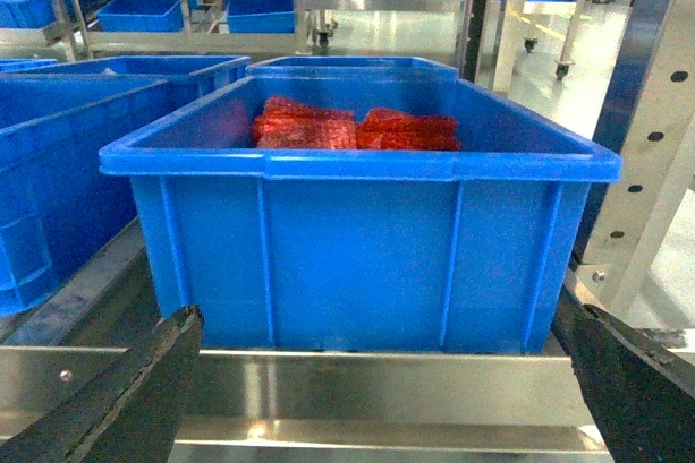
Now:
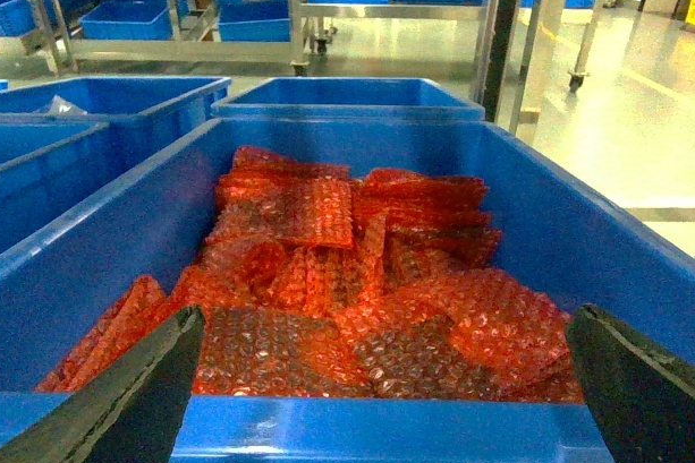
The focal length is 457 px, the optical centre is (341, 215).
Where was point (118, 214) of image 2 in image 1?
[205, 117]
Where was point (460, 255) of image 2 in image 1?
hidden
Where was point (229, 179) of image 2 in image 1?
[263, 119]
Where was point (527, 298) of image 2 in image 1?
hidden
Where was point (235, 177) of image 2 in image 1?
[267, 117]
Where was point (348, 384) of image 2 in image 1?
hidden
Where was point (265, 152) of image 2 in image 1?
[289, 100]
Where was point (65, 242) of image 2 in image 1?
[185, 121]
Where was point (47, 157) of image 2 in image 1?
[133, 97]
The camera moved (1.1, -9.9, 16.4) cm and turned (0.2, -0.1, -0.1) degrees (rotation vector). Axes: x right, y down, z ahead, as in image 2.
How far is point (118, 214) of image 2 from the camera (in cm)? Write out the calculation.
Match in image 1: (205, 117)
Lens distortion: small
With the camera's turn undone = (205, 117) rotated by (-0.2, 0.1, 0.1) degrees = (206, 118)
Parallax in y = 118 - 214 = -96 px
Pixels from centre = 118 - 215 = -97 px
Depth = (focal length · move down - pixels from centre · move ahead) / parallax = (457 · (-9.9) - (-97) · 16.4) / (-96) = (-4524.3 - (-1590.8)) / (-96) = -2933.5 / (-96) = 30.6 cm
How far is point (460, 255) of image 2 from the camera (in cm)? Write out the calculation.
Match in image 1: hidden, so can't triangulate
Estimated depth ≈ 46.6 cm
